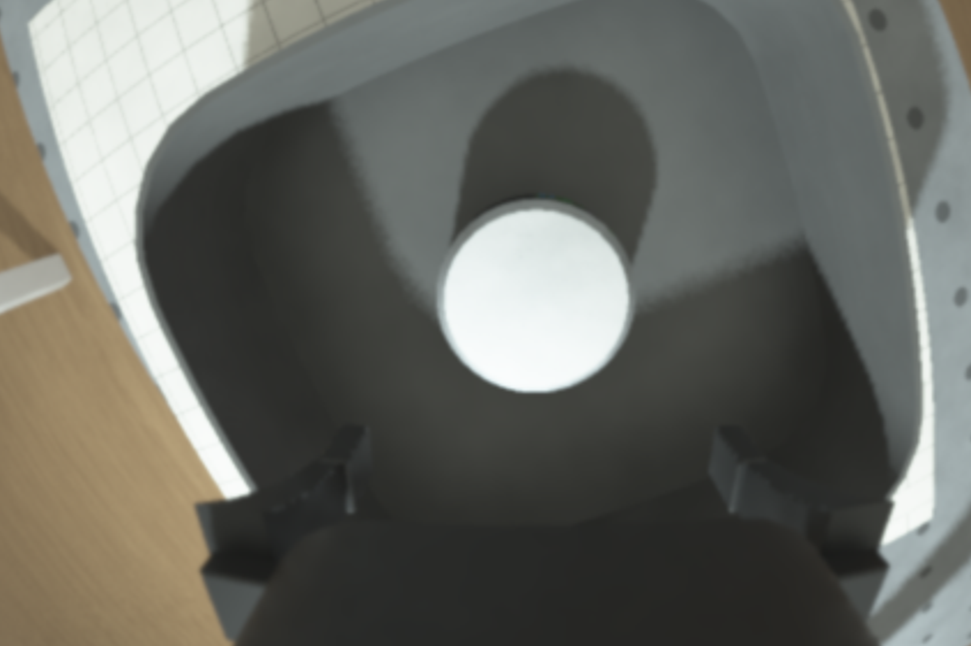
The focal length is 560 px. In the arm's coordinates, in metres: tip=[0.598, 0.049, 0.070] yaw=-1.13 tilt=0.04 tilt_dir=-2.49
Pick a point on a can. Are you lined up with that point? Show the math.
Can: pixel (534, 293)
Going straight down, the gripper lands at: (534, 308)
Offset right in the image ≈ 0.000 m
Offset up in the image ≈ 0.007 m
Image right, in the arm's axes = (cos(yaw), sin(yaw)) = (cos(-1.13), sin(-1.13)) = (0.427, -0.904)
Image up, in the arm's axes = (-sin(yaw), cos(yaw)) = (0.904, 0.427)
Move = offset right × image right + offset up × image up = 0.000 × (0.427, -0.904) + 0.007 × (0.904, 0.427) = (0.006, 0.003) m
Target = tip + move = (0.598, 0.049) + (0.006, 0.003) = (0.604, 0.052) m
Length of the move = √(0.006² + 0.003²) = 0.007 m
Lined up (within 0.02 m)? 0.007 < 0.02, so yes
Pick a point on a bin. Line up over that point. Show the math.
Bin: pixel (610, 113)
Going straight down, the gripper lands at: (534, 308)
Offset right in the image ≈ 0.035 m
Offset up in the image ≈ 0.083 m
Image right, in the arm's axes = (cos(yaw), sin(yaw)) = (cos(-1.13), sin(-1.13)) = (0.427, -0.904)
Image up, in the arm's axes = (-sin(yaw), cos(yaw)) = (0.904, 0.427)
Move = offset right × image right + offset up × image up = 0.035 × (0.427, -0.904) + 0.083 × (0.904, 0.427) = (0.090, 0.004) m
Target = tip + move = (0.598, 0.049) + (0.090, 0.004) = (0.688, 0.053) m
Length of the move = √(0.090² + 0.004²) = 0.090 m
Lined up to begin with (within 0.02 m)? 0.090 ≥ 0.02, so no
